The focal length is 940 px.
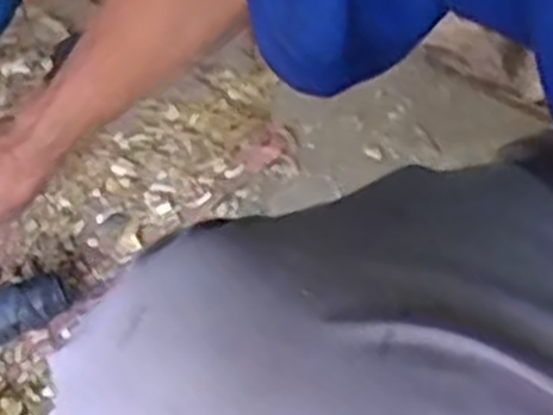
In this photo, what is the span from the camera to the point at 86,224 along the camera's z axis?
28.45 inches

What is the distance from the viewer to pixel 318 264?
23.0 centimetres

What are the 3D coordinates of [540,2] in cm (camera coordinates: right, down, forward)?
(8.0, -6.3, 29.9)

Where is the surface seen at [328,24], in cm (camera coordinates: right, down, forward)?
(1.9, -6.8, 35.5)

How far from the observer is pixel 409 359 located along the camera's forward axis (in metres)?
0.222

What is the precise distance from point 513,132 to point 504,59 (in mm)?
61

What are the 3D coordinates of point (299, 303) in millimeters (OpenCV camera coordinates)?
(5, 22, 217)

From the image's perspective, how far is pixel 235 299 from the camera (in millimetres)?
216

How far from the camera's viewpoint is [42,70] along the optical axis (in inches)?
31.40

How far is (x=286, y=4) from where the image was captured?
36.3cm

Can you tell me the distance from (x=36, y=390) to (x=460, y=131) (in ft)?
1.276

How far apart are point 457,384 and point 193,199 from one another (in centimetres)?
51.5

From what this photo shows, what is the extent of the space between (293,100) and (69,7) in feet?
0.726

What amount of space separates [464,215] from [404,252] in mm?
38

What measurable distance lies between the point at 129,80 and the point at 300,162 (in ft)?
0.879

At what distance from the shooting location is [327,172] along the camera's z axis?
2.500 feet

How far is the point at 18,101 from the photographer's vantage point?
30.80 inches

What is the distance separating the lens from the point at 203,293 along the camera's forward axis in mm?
218
